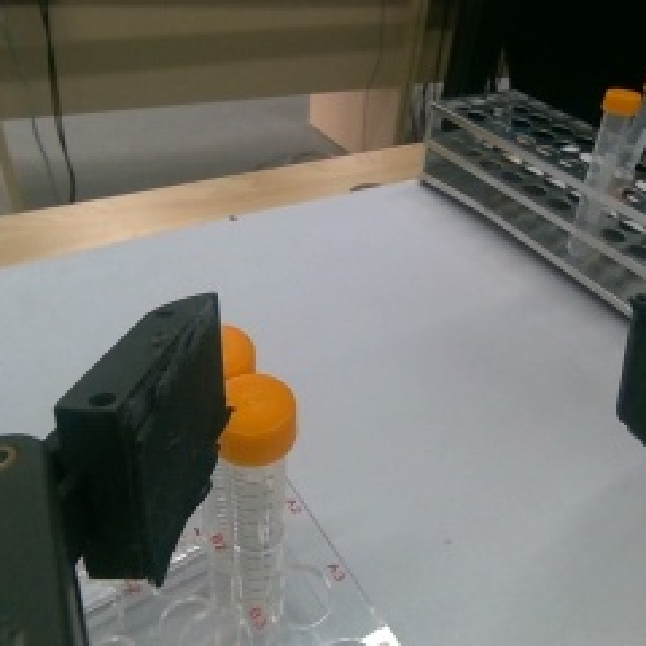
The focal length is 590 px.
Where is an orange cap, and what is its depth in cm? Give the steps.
Location: (257, 437)
Edges: (258, 375), (258, 464)
Size in the image = 464 - 375 = 89 px
Real size ~ 2.1 cm
Depth = focal length * real size / size in the image = 590 * 2.1 / 89 = 13.9 cm
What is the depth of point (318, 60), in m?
1.593
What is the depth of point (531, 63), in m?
1.411
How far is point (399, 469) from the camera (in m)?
0.277
